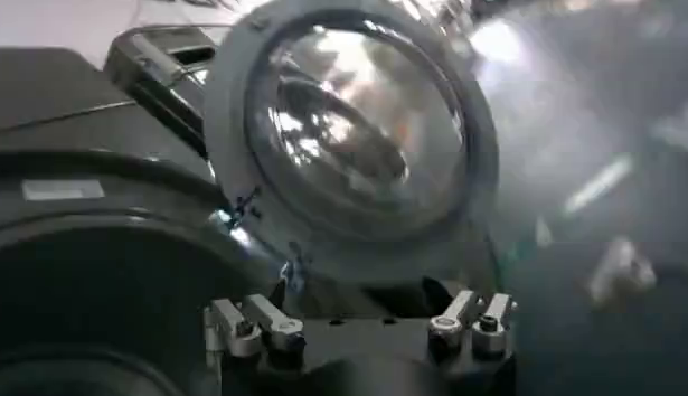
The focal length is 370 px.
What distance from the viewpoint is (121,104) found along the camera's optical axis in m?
0.54

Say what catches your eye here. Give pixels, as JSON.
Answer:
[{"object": "swung-out dryer door", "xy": [351, 125]}]

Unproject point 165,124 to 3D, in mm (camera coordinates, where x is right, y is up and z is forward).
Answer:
(-303, 124, 621)

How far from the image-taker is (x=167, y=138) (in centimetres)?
55.1

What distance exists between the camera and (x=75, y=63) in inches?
21.63

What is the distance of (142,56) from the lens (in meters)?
0.62

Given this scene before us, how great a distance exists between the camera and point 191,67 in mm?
644

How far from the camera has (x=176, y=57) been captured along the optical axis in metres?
0.64

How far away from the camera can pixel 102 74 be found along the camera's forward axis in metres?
0.57

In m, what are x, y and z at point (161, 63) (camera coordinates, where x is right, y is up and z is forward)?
(-0.309, 0.229, 0.622)

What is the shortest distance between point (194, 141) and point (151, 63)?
153 millimetres

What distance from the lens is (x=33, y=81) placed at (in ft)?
1.57
